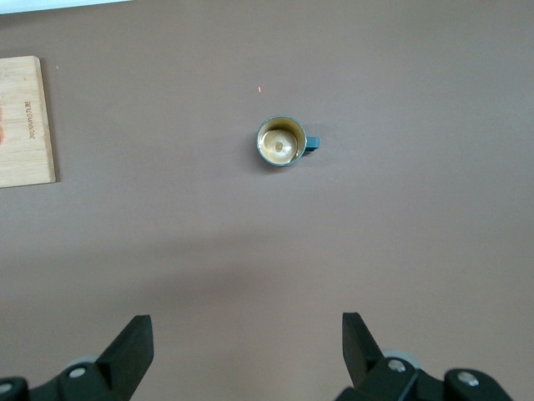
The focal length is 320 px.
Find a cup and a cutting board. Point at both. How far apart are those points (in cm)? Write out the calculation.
Cup: pixel (282, 142), depth: about 61.8 cm
Cutting board: pixel (27, 162), depth: about 61.9 cm
Gap in the image plane: about 49.5 cm
Depth gap = 61.9 - 61.8 = 0.1 cm
Distance = sqrt(gap in the image plane^2 + depth gap^2) = sqrt(49.5^2 + 0.1^2) = 49.5 cm
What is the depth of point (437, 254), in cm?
62.8
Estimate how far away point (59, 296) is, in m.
0.64
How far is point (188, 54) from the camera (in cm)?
61.8
